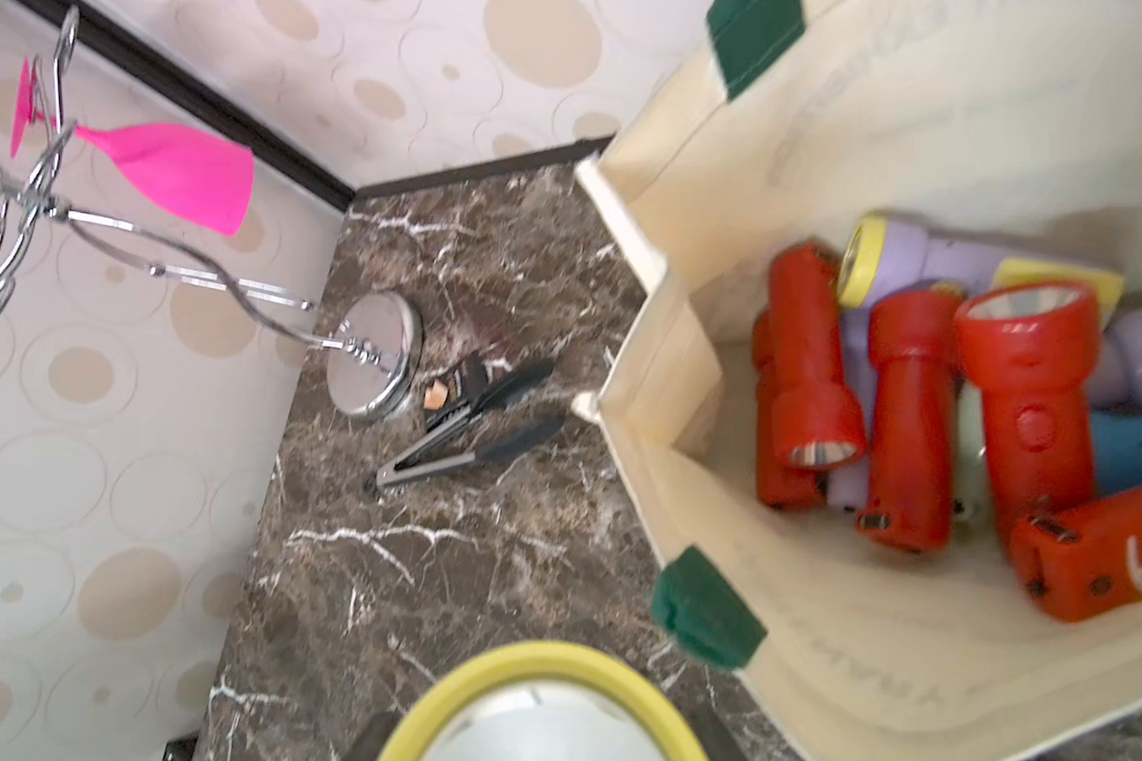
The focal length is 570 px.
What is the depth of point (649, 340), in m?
0.23
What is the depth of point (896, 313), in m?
0.29
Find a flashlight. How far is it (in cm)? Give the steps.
Position in the image: (816, 420)
Opposite edges: (798, 247), (822, 469)
Size in the image = √((822 - 798)² + (469 - 247)²) = 223 px
Actual size ≈ 12.5 cm
Depth = focal length × actual size / size in the image = 570 × 12.5 / 223 = 32.0 cm
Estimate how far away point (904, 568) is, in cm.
28.2
